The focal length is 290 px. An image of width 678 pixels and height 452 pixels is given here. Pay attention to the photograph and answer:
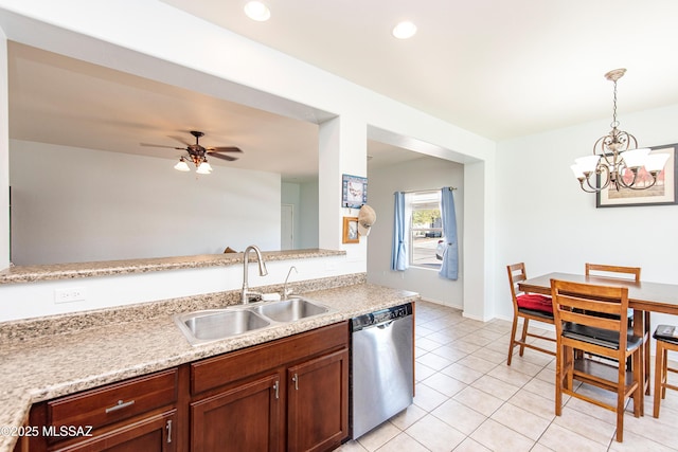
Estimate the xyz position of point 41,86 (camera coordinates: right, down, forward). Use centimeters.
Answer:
(-255, -120, 253)

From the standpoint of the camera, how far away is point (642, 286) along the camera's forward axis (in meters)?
2.52

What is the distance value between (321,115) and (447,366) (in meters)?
2.61

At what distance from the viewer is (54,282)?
139 cm

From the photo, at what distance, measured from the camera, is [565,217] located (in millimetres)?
3654

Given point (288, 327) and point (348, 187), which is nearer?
point (288, 327)

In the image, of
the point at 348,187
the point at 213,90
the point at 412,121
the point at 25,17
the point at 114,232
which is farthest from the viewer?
the point at 114,232

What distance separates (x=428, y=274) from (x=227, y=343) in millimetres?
4434

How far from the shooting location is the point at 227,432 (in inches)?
52.2

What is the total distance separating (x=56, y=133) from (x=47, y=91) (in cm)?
171

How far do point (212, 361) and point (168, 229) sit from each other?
4.82 meters

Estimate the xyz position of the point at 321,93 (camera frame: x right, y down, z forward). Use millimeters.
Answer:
(-136, -1030, 2289)

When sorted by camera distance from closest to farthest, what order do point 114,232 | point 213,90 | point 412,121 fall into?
point 213,90 → point 412,121 → point 114,232

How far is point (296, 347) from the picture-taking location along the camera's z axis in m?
1.54

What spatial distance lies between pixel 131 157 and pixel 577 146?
6568mm

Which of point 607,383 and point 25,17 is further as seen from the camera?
point 607,383

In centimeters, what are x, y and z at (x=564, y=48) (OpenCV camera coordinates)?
(155, -123, 203)

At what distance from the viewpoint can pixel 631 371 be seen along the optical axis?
2.37m

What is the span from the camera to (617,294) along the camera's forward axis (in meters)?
1.88

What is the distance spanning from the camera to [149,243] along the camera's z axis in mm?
5141

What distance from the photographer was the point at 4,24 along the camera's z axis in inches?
53.7

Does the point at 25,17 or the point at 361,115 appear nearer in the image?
the point at 25,17

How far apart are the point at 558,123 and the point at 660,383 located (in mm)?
2737
